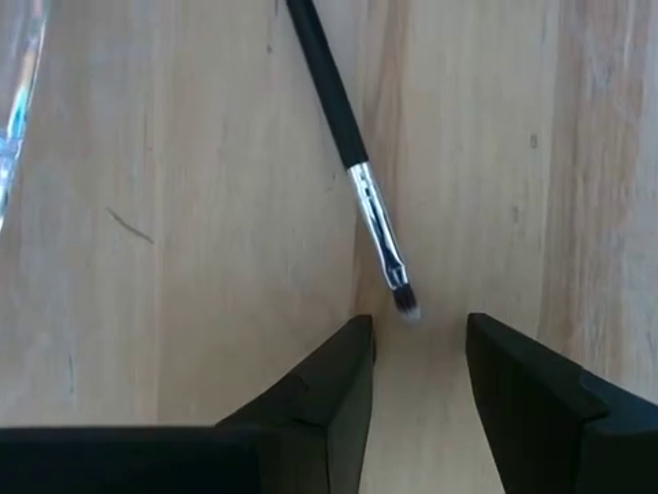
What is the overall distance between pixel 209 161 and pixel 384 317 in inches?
2.18

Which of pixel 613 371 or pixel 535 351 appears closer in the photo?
pixel 535 351

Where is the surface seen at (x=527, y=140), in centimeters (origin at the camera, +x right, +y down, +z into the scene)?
(4.7, -2.5, 10.2)

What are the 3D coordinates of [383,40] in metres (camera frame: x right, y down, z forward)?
(0.013, -0.049, 0.104)

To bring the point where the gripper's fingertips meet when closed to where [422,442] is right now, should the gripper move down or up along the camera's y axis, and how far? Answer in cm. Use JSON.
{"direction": "down", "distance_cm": 2.8}

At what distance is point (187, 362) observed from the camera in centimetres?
10.9

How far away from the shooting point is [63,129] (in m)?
0.109

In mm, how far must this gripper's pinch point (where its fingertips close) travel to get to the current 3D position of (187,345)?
55

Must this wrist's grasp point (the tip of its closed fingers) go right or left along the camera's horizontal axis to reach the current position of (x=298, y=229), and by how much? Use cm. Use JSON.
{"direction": "left", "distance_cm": 2.8}

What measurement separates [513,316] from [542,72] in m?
0.059

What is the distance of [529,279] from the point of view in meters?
0.103

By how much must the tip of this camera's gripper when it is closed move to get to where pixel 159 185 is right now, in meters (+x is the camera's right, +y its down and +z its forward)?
(-0.060, -0.035, 0.001)

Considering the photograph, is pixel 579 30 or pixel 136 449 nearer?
pixel 136 449

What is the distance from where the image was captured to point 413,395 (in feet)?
0.347

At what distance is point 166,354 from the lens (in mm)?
109

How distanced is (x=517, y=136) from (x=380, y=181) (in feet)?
0.114

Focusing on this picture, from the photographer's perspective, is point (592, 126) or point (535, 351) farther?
point (592, 126)

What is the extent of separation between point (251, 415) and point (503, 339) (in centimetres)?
5.0

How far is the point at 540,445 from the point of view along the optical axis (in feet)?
0.210

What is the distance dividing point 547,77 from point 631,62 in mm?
21

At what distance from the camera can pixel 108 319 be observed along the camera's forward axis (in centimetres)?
11.0

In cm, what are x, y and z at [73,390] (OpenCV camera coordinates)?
(-6.1, 3.4, 11.1)

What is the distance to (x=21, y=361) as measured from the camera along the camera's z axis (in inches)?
4.40

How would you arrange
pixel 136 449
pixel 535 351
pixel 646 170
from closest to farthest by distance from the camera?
1. pixel 136 449
2. pixel 535 351
3. pixel 646 170

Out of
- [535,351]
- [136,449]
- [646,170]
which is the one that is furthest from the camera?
[646,170]

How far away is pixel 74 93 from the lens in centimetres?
10.9

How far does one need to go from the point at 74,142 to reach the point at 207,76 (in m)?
0.035
